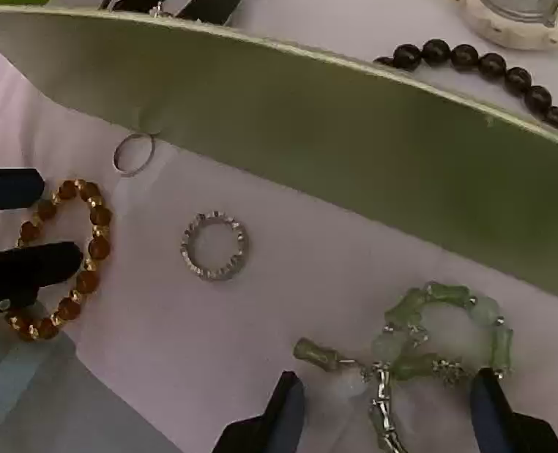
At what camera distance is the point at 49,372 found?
0.143 m

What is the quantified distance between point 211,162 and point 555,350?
122 millimetres

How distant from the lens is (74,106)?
0.571 ft

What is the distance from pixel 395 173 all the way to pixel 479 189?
19mm

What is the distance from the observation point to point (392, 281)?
123mm

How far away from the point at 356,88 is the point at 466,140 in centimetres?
2.0

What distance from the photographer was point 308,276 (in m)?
0.130

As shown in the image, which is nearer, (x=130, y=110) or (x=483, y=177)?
(x=483, y=177)

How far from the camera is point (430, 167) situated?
0.083 m

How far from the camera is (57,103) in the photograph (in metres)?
0.186

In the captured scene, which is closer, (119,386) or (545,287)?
(545,287)

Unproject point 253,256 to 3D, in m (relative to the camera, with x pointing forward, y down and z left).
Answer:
(0.136, 0.009, 0.008)

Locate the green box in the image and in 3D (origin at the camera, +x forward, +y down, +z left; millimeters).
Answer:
(396, 157), at (86, -14, -23)

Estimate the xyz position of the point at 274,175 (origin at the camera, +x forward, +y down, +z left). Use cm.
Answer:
(13.5, -1.5, 0.2)

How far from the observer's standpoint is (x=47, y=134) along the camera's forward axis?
0.181m

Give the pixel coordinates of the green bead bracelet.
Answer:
[433, 347]

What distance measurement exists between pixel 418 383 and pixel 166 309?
7.9cm

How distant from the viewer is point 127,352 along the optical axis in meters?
0.137

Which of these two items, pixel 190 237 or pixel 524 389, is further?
pixel 190 237
